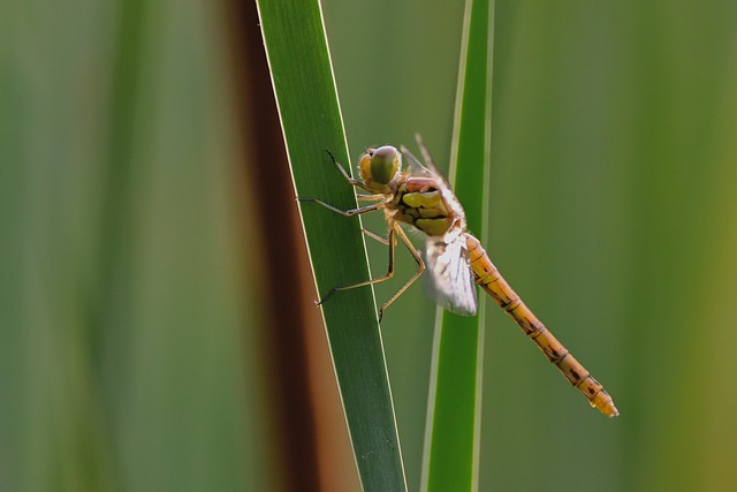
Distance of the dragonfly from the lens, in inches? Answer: 4.6 in.
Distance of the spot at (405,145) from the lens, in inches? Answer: 4.7 in.
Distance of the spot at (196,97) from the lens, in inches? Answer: 4.4 in.
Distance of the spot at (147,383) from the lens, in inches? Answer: 4.1 in.
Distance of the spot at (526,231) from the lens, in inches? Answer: 4.5 in.
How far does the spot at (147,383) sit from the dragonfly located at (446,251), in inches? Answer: 1.3 in.
